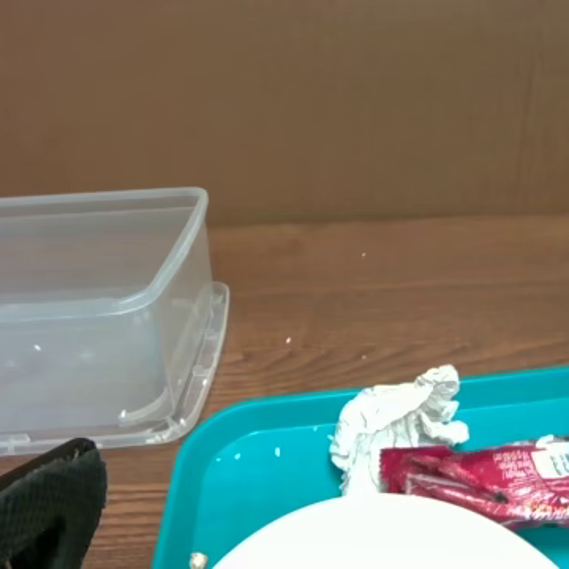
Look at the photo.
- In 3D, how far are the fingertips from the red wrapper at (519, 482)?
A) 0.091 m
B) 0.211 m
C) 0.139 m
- B)
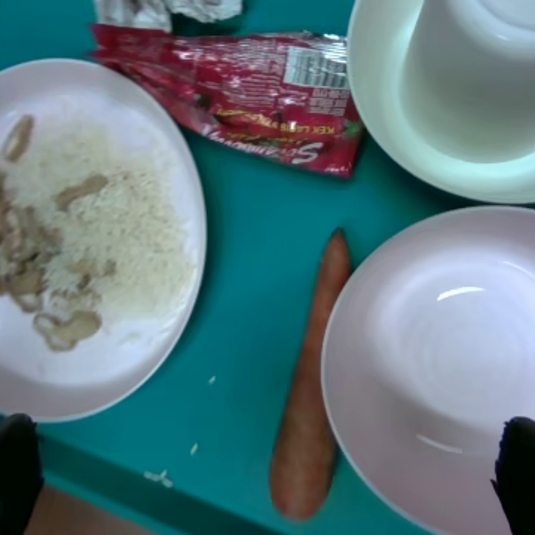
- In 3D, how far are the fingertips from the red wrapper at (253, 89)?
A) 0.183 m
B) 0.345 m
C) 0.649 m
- A)
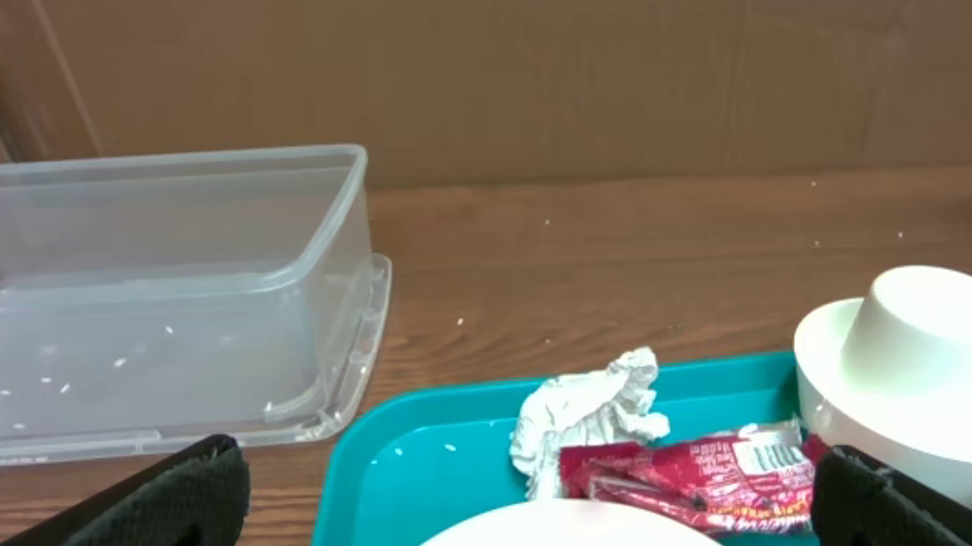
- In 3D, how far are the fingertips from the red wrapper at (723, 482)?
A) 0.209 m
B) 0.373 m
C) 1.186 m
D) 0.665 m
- A)
